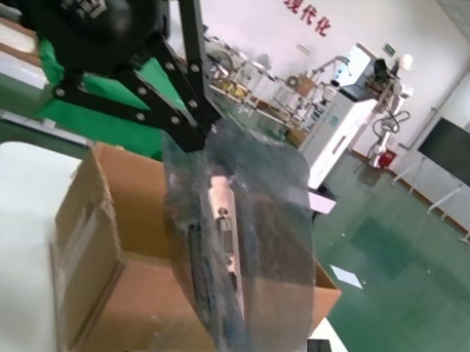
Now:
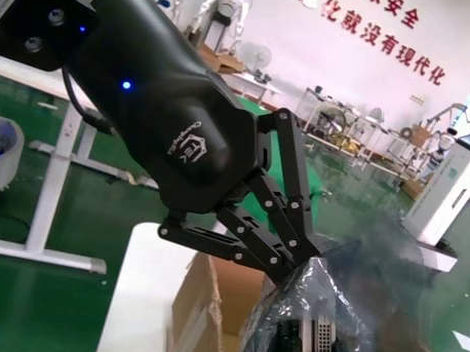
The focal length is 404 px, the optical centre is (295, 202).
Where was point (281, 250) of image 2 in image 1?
[182, 111]
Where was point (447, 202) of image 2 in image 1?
[329, 148]
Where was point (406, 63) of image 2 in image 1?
[294, 10]
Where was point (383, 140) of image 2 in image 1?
[269, 87]
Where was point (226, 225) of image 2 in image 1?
[127, 86]
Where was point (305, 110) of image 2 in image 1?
hidden
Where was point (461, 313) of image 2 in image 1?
[338, 250]
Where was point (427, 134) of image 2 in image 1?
[312, 85]
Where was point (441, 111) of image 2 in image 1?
[326, 62]
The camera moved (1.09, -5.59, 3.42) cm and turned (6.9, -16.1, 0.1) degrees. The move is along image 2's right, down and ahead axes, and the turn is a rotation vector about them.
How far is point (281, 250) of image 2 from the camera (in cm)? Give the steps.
Match in image 1: (182, 111)
Lens distortion: small
Without the rotation = (182, 111) rotated by (-6.9, 16.1, -0.1) degrees = (299, 164)
Parallax in y = 164 − 250 = -86 px
Pixels from centre = 164 − 202 = -38 px
Depth = (focal length × move down − pixels from centre × move ahead) ÷ parallax = (404 × (-5.59) − (-38) × 3.42) ÷ (-86) = (-2258.36 − (-129.96)) ÷ (-86) = -2128.4 ÷ (-86) = 24.7 cm
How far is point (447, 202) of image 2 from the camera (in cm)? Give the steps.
Match in image 1: (329, 148)
Lens distortion: small
Without the rotation = (329, 148) rotated by (-6.9, 16.1, -0.1) degrees = (449, 195)
Parallax in y = 195 − 202 = -7 px, too small to triangulate
Estimated depth ≈ 311.3 cm
